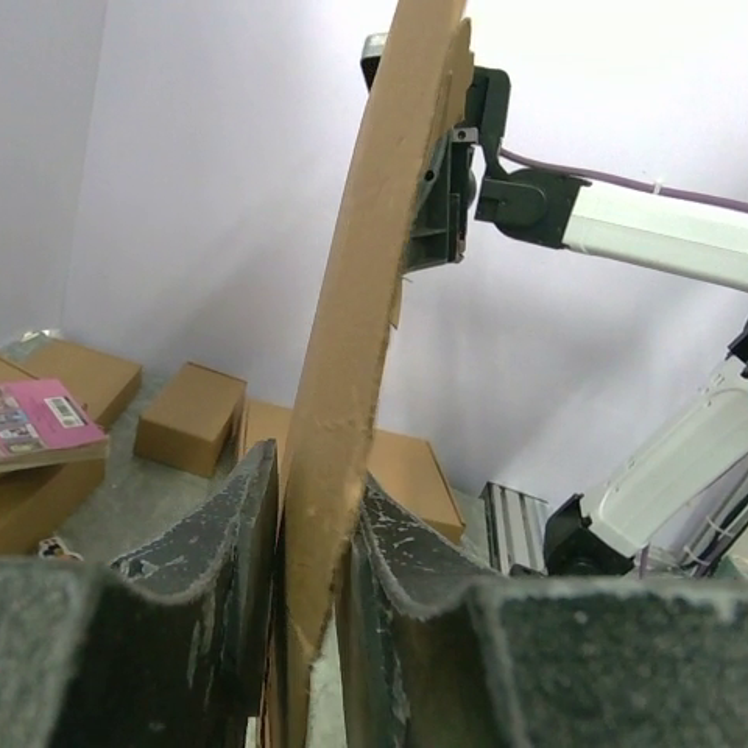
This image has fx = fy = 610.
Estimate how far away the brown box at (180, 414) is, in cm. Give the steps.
Physical size ≈ 9.8 cm
Endpoints: (152, 405), (230, 431)
Apparent size = √((230 − 152)² + (431 − 405)²) = 82 px
Depth = focal length × physical size / apparent size = 610 × 9.8 / 82 = 72.9 cm
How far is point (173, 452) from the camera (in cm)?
71.1
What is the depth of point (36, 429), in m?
0.541
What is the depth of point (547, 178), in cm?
48.3
